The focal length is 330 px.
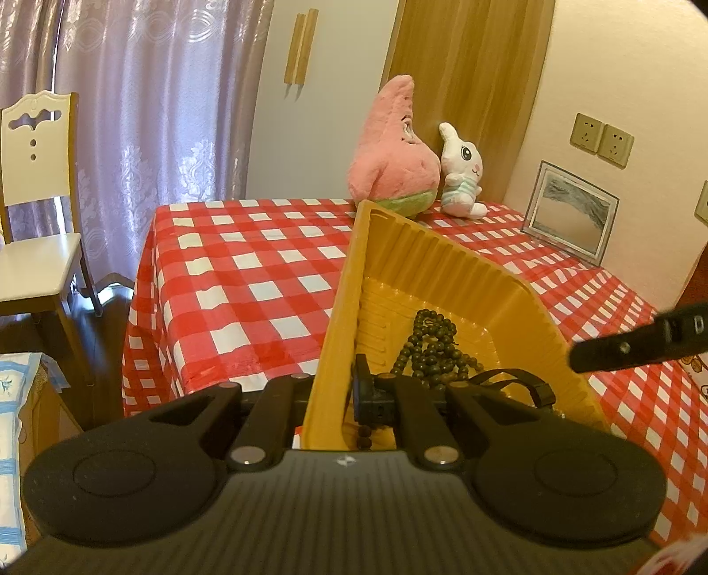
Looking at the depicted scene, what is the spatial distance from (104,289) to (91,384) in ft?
1.710

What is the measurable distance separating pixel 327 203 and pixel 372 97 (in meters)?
0.218

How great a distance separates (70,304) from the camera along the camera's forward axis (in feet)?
3.495

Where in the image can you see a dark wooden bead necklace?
(432, 352)

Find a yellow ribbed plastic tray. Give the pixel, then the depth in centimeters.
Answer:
(447, 270), 31.8 centimeters

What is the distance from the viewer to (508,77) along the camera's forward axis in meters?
0.610

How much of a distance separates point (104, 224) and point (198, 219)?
1.031 metres

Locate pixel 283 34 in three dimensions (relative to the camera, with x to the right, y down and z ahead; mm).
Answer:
(-200, -784, 822)

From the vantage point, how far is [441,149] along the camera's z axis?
63.9 cm

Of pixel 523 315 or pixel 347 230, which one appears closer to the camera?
pixel 523 315

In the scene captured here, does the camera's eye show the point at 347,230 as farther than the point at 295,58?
No

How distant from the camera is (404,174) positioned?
1.530 feet

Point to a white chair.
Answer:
[36, 199]

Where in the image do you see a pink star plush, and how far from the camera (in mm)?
[394, 151], 464 mm

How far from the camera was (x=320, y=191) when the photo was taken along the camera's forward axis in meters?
0.748

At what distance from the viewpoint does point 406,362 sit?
0.243m

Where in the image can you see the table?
(248,266)

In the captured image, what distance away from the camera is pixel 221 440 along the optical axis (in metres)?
0.070

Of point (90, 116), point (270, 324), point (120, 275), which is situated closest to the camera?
point (270, 324)

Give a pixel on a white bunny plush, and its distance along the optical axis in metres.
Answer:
[463,173], 0.583 metres

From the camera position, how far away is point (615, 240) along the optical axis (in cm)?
59.3

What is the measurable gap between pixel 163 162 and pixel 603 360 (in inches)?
54.53

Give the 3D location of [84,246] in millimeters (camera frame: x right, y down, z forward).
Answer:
(-1027, -137, 991)
